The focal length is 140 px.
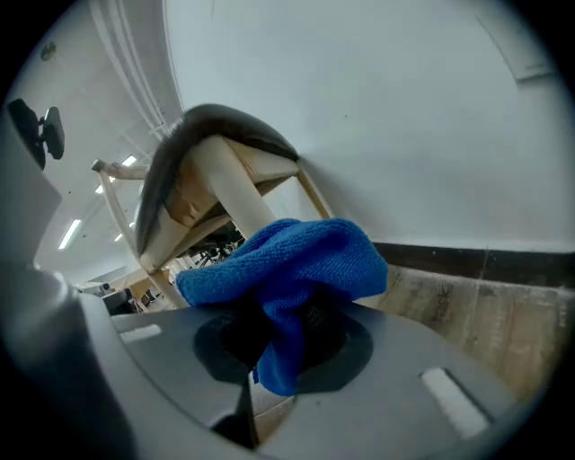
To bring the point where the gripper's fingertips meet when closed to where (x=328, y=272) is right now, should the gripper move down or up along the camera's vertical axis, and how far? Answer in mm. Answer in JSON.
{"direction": "up", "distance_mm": 25}

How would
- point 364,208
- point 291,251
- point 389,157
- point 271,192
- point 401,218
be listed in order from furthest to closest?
1. point 271,192
2. point 364,208
3. point 401,218
4. point 389,157
5. point 291,251

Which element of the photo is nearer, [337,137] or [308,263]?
[308,263]

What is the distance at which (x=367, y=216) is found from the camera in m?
0.319

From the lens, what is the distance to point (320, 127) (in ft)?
0.877

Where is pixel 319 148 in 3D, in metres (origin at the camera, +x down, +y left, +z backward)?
(-0.199, -0.079, -0.313)

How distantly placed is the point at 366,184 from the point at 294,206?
0.381 meters

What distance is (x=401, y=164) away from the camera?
187 mm

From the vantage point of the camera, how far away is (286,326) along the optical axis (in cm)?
8.1

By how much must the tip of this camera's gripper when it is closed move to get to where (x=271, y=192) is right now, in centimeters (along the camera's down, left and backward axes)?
(-24.4, 8.4, -63.3)

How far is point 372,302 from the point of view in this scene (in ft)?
0.918

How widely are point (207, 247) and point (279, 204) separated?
0.660 m

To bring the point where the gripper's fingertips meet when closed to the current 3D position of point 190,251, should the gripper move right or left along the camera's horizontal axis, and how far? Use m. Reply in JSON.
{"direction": "left", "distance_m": 0.696}

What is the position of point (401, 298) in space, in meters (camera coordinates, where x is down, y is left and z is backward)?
(0.164, -0.258, -0.236)

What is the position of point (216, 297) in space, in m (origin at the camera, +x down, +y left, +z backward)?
(0.039, 0.040, -0.065)

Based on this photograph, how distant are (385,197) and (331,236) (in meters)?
0.258

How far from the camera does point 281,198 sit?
68.3 cm

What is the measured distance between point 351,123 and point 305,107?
0.126 metres

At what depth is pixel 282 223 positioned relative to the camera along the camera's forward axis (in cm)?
9.2

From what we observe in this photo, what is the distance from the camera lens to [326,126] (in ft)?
0.835

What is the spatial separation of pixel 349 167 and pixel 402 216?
0.524ft

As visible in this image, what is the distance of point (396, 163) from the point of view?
19.1 centimetres

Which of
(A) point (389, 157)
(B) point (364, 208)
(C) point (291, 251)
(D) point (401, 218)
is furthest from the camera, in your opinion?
(B) point (364, 208)

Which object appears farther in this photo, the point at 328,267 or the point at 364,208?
the point at 364,208

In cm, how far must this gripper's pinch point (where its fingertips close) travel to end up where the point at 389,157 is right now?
27.6

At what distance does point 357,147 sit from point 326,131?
0.081 m
